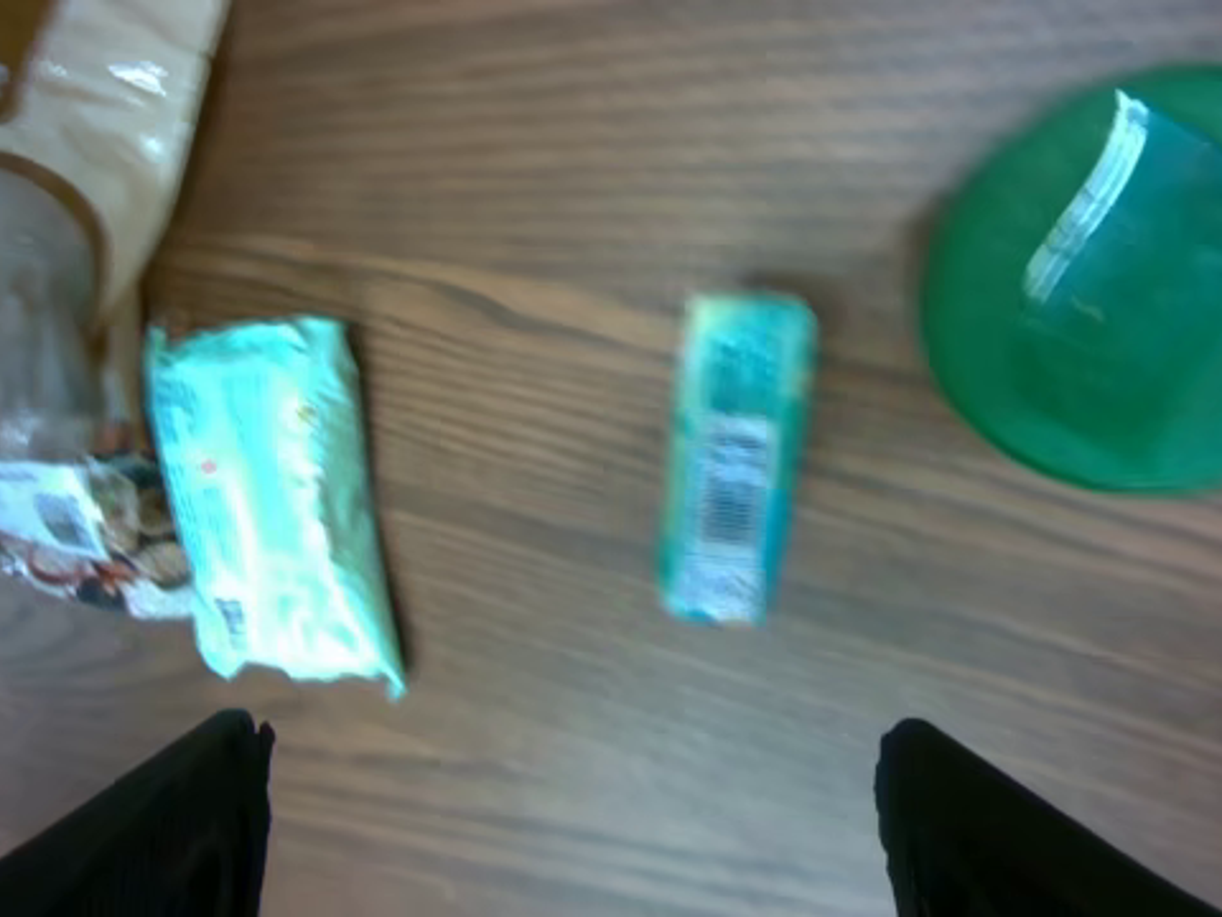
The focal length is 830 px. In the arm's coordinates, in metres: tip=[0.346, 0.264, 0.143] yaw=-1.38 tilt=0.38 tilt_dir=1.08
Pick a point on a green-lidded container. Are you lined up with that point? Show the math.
Green-lidded container: at (1167, 291)
Spot straight below the gripper: (726, 532)
Error right in the image ≈ 0.069 m
Error up in the image ≈ 0.054 m
Image right, in the arm's axes = (cos(yaw), sin(yaw)) = (cos(-1.38), sin(-1.38)) = (0.190, -0.982)
Image up, in the arm's axes = (-sin(yaw), cos(yaw)) = (0.982, 0.190)
Move = error right × image right + error up × image up = 0.069 × (0.190, -0.982) + 0.054 × (0.982, 0.190) = (0.066, -0.057) m
Goal = tip + move = (0.346, 0.264) + (0.066, -0.057) = (0.412, 0.207) m
Length of the move = √(0.066² + (-0.057)²) = 0.087 m
Lined up (within 0.02 m)? 0.087 ≥ 0.02, so no
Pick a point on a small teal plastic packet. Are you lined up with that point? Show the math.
Small teal plastic packet: at (752, 329)
Spot straight below the gripper: (726, 532)
Error right in the image ≈ 0.004 m
Error up in the image ≈ 0.045 m
Image right, in the arm's axes = (cos(yaw), sin(yaw)) = (cos(-1.38), sin(-1.38)) = (0.190, -0.982)
Image up, in the arm's axes = (-sin(yaw), cos(yaw)) = (0.982, 0.190)
Move = error right × image right + error up × image up = 0.004 × (0.190, -0.982) + 0.045 × (0.982, 0.190) = (0.045, 0.005) m
Goal = tip + move = (0.346, 0.264) + (0.045, 0.005) = (0.391, 0.269) m
Length of the move = √(0.045² + 0.005²) = 0.045 m
Lined up (within 0.02 m)? 0.045 ≥ 0.02, so no
